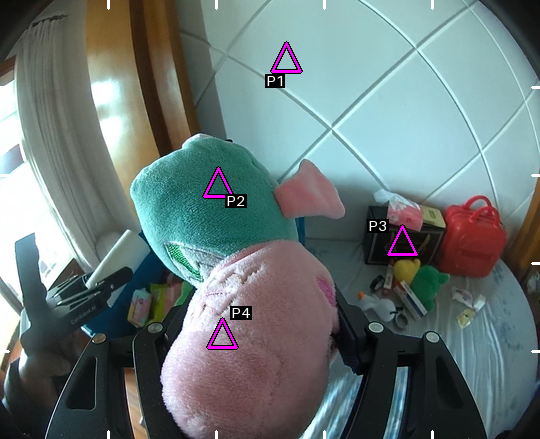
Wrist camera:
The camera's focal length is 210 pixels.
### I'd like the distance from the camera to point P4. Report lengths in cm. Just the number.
6.2

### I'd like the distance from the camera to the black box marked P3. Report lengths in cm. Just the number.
55.9

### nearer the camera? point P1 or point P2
point P2

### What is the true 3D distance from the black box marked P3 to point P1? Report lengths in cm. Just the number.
67.0

